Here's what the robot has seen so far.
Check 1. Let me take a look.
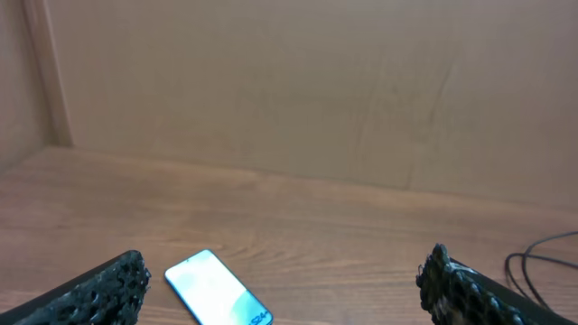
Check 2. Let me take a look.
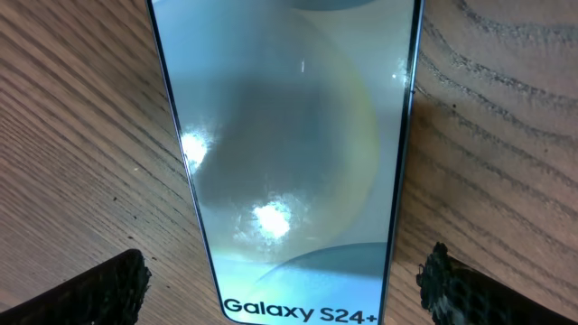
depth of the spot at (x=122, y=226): 14 centimeters.
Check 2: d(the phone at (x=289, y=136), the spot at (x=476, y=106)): 6 centimeters.
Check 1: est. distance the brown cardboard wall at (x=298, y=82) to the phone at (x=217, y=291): 43 centimeters.
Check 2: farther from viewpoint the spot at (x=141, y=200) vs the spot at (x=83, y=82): The spot at (x=141, y=200).
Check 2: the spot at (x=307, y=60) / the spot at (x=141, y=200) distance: 9 centimeters.
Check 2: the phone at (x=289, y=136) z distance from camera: 9 centimeters.
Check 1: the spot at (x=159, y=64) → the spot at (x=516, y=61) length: 73 centimeters.
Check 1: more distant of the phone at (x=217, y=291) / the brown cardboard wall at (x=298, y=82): The brown cardboard wall.
